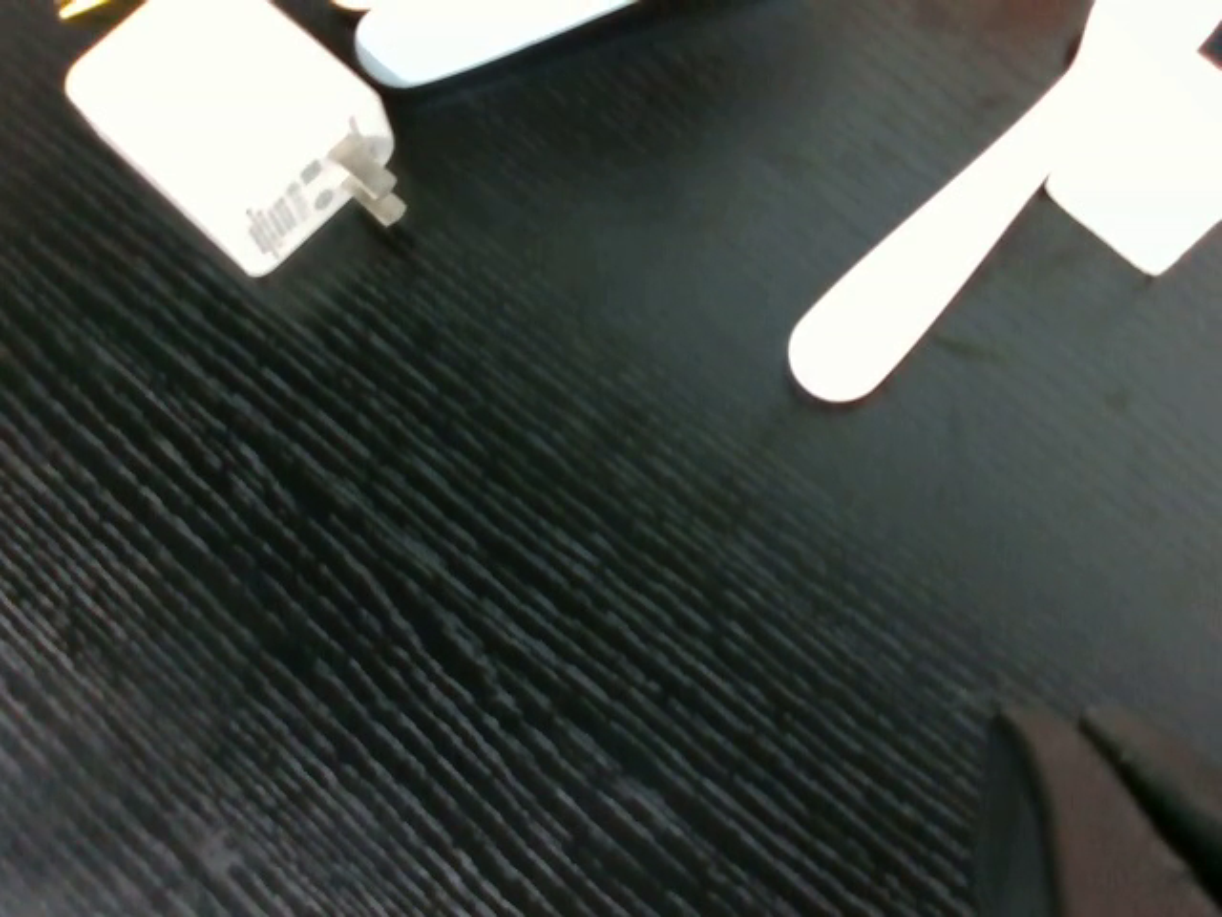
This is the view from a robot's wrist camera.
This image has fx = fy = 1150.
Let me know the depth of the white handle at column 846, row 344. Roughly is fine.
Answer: Its depth is about 0.27 metres.
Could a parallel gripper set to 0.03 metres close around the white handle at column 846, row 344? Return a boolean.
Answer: True
